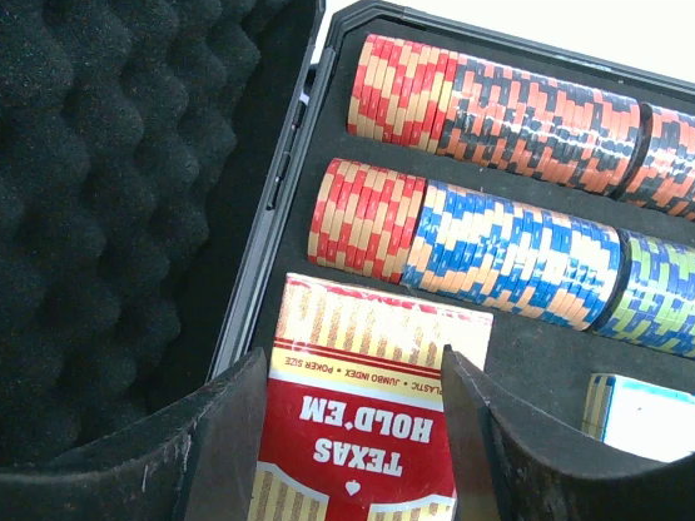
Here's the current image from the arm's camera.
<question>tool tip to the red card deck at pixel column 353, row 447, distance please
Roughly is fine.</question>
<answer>around 25mm</answer>
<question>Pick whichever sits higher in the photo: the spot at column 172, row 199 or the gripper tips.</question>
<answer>the spot at column 172, row 199</answer>
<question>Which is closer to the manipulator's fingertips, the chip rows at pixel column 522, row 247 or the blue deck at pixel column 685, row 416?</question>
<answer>the chip rows</answer>
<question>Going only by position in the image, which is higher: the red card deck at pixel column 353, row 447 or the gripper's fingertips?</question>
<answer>the gripper's fingertips</answer>
